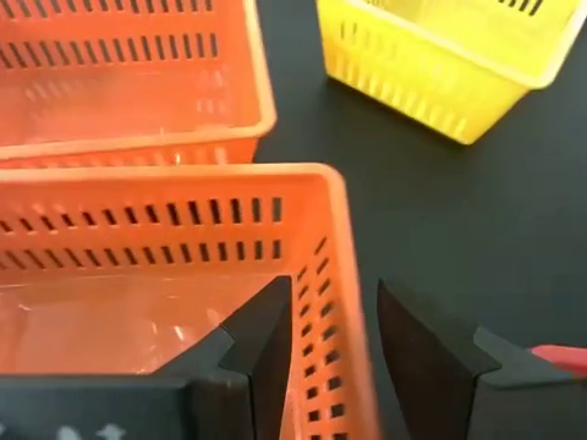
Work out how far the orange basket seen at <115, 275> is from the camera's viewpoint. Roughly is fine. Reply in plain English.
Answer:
The z-distance from the camera to the orange basket seen at <115, 275> is 6 inches.
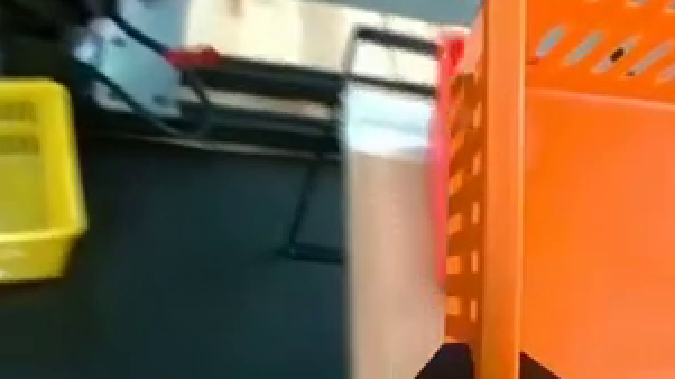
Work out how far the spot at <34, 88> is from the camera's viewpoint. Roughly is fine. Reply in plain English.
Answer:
The z-distance from the camera to the spot at <34, 88> is 18 inches.
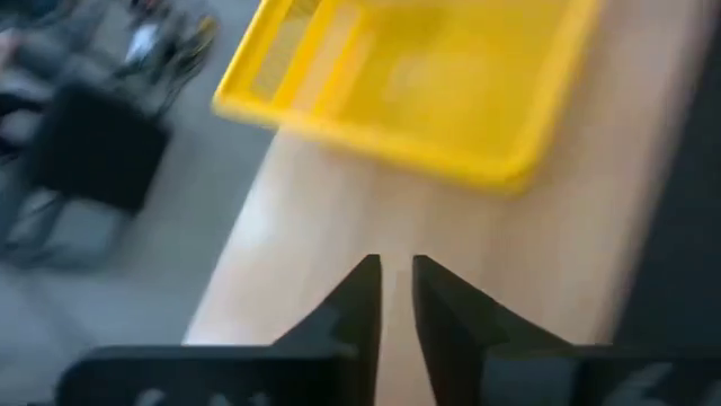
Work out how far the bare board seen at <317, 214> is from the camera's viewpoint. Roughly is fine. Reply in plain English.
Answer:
The z-distance from the camera to the bare board seen at <317, 214> is 8 inches.
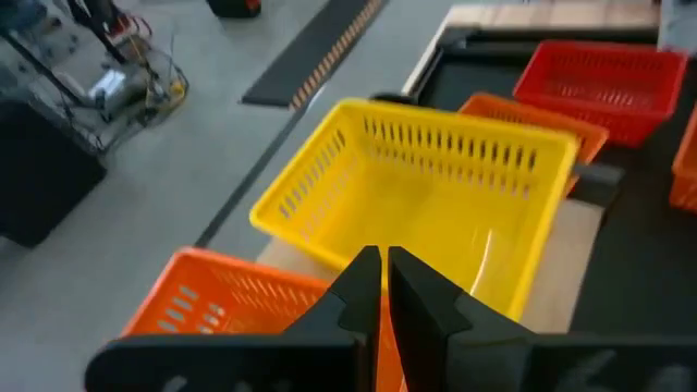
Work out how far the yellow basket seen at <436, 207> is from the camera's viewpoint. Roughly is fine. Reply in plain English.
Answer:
The z-distance from the camera to the yellow basket seen at <436, 207> is 10 inches.
